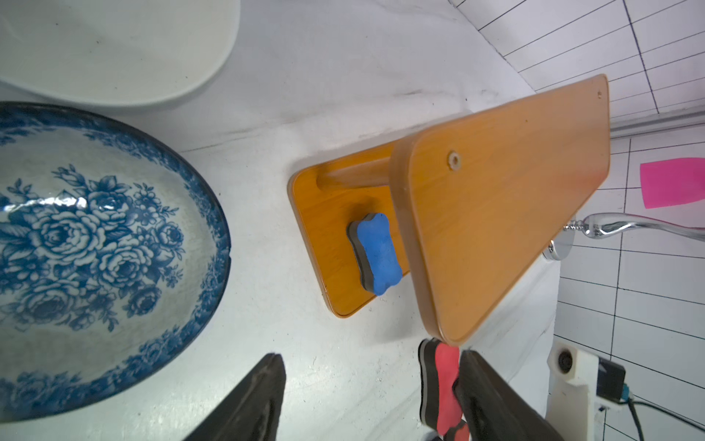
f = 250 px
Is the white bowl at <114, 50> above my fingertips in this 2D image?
Yes.

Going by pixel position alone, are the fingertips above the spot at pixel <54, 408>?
Yes.

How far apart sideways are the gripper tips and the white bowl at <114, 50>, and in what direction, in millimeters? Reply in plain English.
To line the gripper up with the white bowl at <114, 50>, it needs to move 148 millimeters left.

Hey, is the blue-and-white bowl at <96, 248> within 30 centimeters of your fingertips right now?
Yes.

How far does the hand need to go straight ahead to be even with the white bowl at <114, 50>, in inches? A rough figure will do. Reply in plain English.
Moving straight along its axis, the tool tip reaches the level of the white bowl at <114, 50> after 4 inches.

